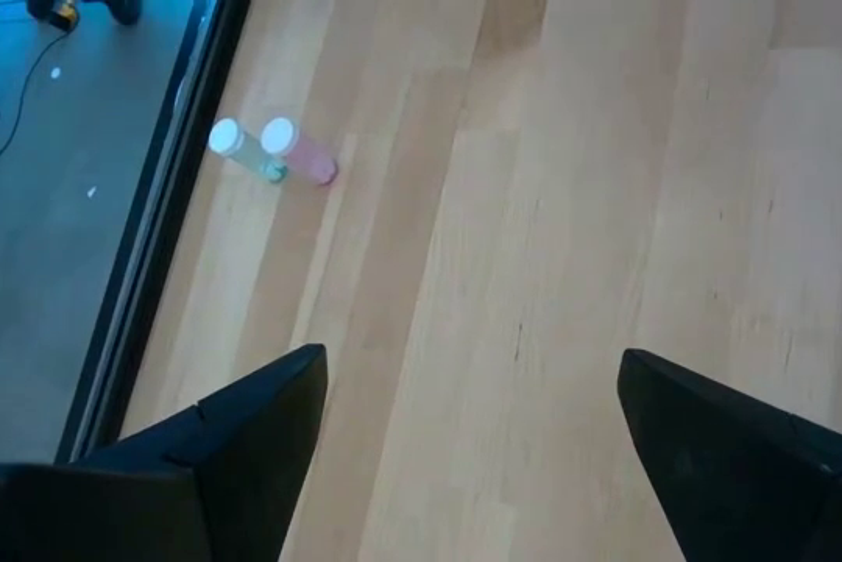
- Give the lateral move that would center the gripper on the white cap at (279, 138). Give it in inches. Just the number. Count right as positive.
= -4
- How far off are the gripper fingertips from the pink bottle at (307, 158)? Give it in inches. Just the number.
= 12
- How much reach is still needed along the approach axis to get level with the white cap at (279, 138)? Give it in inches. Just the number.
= 10
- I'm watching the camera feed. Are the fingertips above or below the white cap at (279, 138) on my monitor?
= below
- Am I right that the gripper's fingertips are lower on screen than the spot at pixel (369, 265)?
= yes
